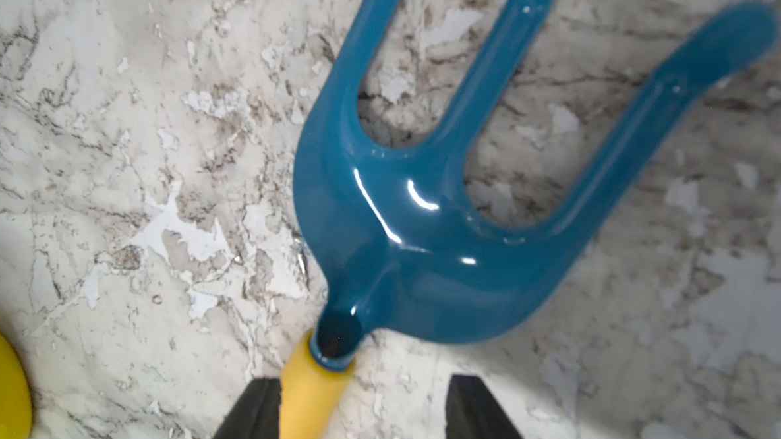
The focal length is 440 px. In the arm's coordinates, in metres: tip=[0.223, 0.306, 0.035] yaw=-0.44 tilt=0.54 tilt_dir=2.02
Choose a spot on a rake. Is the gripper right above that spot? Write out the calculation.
Rake: pixel (435, 175)
Where the gripper would land: (403, 336)
Gap right in the picture ≈ 0.011 m
Gap up in the picture ≈ 0.045 m
Picture right, in the arm's axes = (cos(yaw), sin(yaw)) = (cos(-0.44), sin(-0.44)) = (0.905, -0.426)
Picture up, in the arm's axes = (-sin(yaw), cos(yaw)) = (0.426, 0.905)
Move = gap right × picture right + gap up × picture up = 0.011 × (0.905, -0.426) + 0.045 × (0.426, 0.905) = (0.029, 0.036) m
New position = tip + move = (0.223, 0.306) + (0.029, 0.036) = (0.252, 0.342) m
Distance to move = √(0.029² + 0.036²) = 0.046 m
Lined up (within 0.02 m)? 0.046 ≥ 0.02, so no
